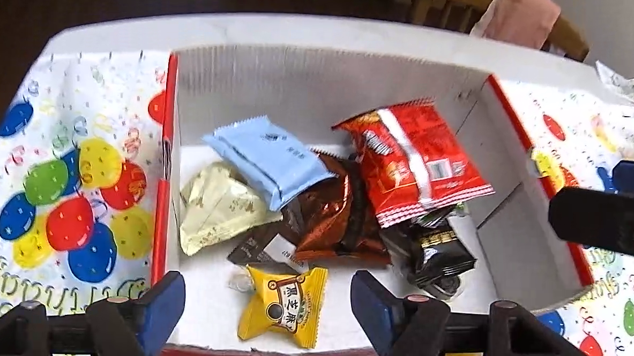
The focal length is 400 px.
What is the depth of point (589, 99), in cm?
47.1
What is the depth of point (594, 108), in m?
0.471
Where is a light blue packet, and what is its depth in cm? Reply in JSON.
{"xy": [268, 161], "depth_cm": 26.8}
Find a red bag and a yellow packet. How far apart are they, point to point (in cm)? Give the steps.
Red bag: pixel (418, 161), depth ≈ 27.0 cm
Yellow packet: pixel (281, 304), depth ≈ 25.4 cm
Offset in the image plane ≈ 13.6 cm
Depth offset = 27.0 - 25.4 = 1.6 cm
Straight-line distance = √(offset in the image plane² + depth offset²) = √(13.6² + 1.6²) = 13.7 cm
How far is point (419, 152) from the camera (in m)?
0.274
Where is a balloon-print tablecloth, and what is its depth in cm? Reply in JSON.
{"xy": [59, 196], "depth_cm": 31.4}
